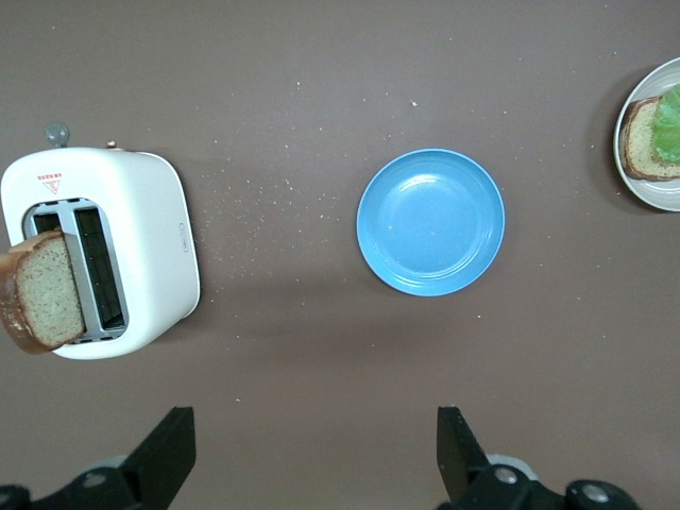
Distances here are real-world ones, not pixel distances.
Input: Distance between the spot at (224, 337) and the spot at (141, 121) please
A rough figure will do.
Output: 0.32 m
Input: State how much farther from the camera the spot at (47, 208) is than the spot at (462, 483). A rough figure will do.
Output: 0.29 m
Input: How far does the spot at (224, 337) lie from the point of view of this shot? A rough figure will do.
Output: 0.60 m
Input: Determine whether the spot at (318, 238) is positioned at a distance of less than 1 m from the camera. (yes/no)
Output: yes
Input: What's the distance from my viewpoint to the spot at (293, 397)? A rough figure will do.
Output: 0.62 m
